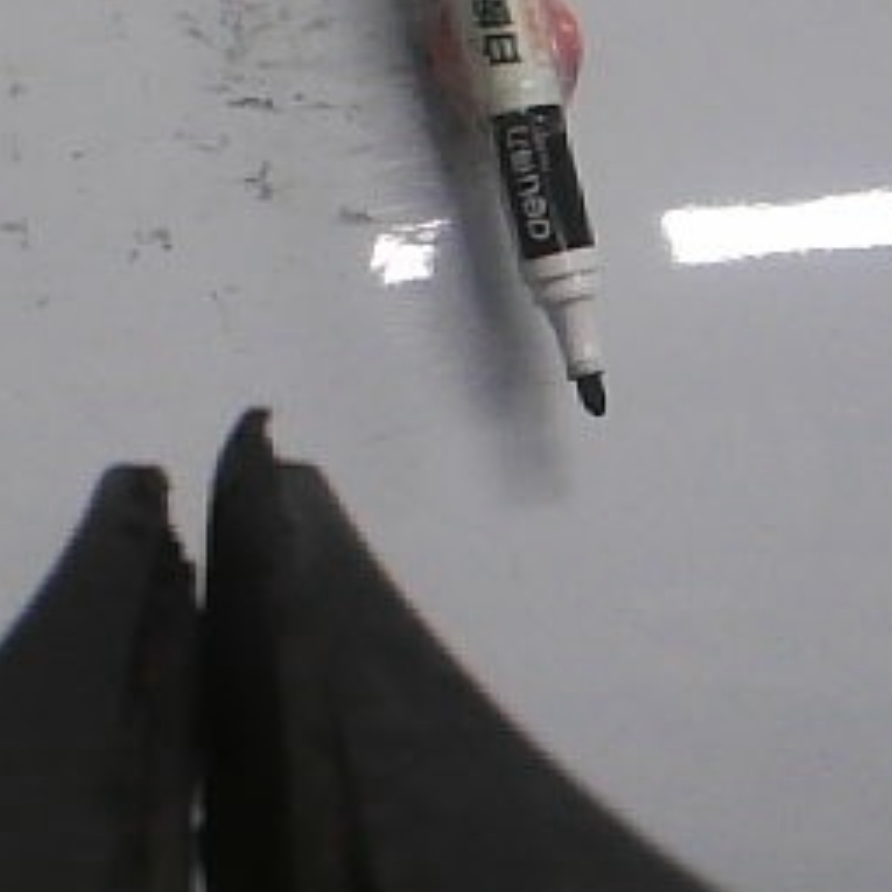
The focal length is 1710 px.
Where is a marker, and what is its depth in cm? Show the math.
Position in the image: (508, 43)
Edges: (454, 81), (577, 42)
Apparent size = sqrt((577 - 454)^2 + (81 - 42)^2) = 129 px
Actual size ≈ 2.6 cm
Depth = focal length * actual size / apparent size = 1710 * 2.6 / 129 = 34.5 cm
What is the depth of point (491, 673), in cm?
33.9
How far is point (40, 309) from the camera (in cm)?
34.3
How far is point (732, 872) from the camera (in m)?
0.334
